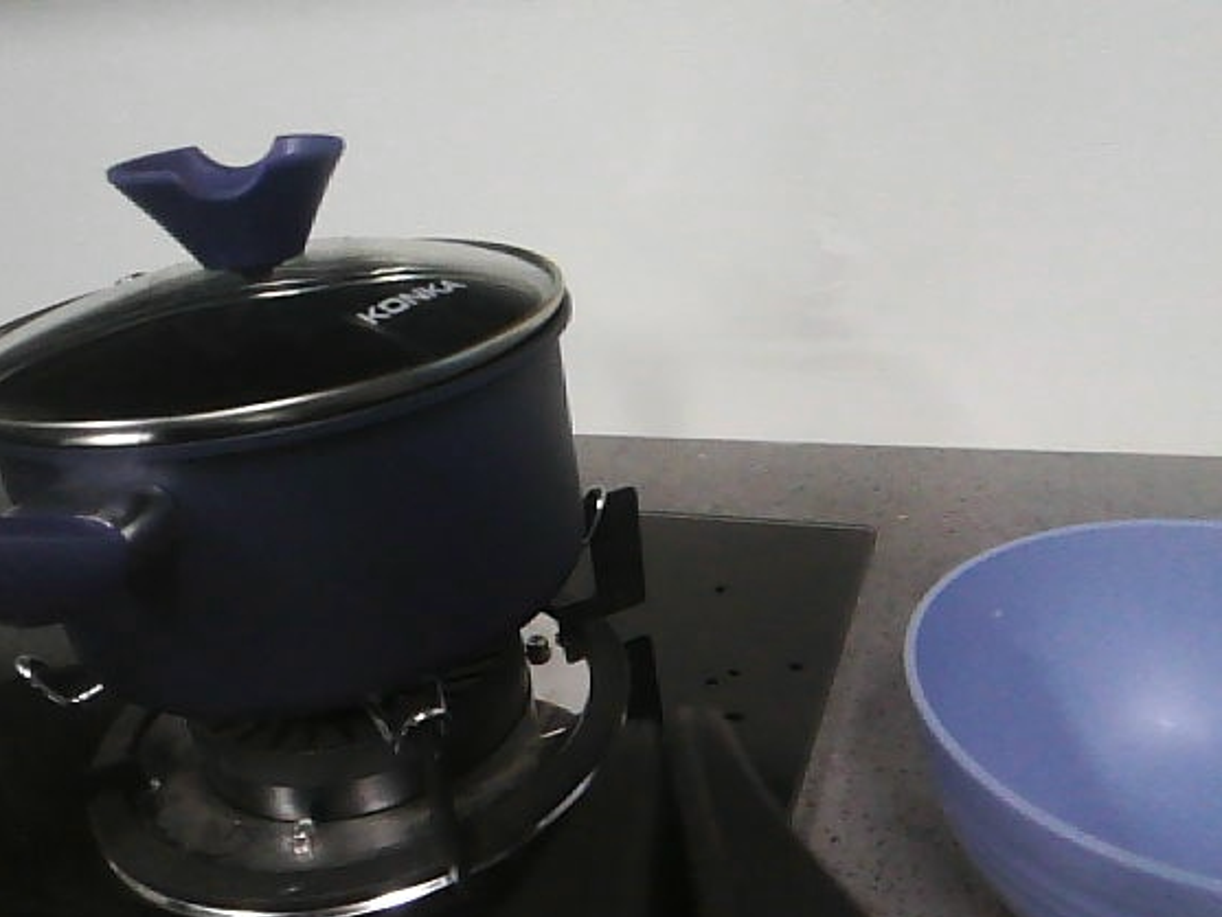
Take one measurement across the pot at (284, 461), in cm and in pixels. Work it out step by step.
Physical size: about 14.6 cm
Edge pixels: (272, 150), (272, 714)
Size in the image = 714 - 150 = 564 px
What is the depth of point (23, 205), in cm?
62.0
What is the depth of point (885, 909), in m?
0.292
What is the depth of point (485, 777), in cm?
33.4
